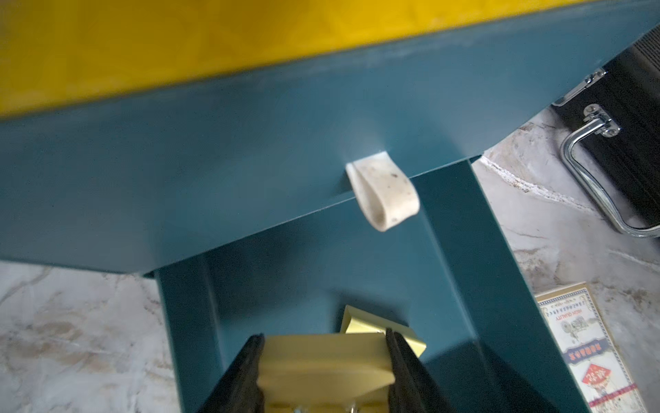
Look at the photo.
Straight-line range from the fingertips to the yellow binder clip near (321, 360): 0.7 inches.
